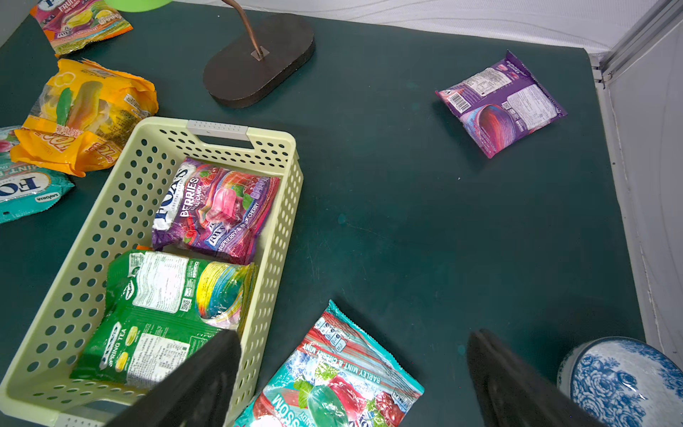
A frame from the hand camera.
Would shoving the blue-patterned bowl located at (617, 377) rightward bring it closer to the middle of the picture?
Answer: no
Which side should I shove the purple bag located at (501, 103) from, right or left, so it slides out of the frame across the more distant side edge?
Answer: right
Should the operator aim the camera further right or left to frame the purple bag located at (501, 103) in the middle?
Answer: right
